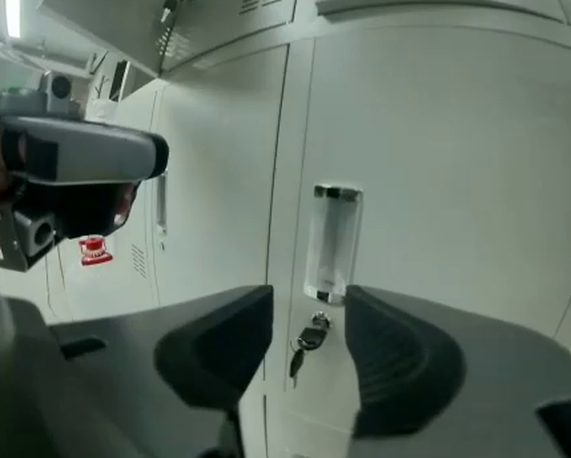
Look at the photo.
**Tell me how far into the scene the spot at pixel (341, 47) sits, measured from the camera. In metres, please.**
0.13

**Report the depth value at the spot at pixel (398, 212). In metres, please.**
0.14

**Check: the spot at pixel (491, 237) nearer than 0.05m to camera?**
No

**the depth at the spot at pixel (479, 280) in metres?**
0.11

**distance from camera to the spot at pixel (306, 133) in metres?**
0.16

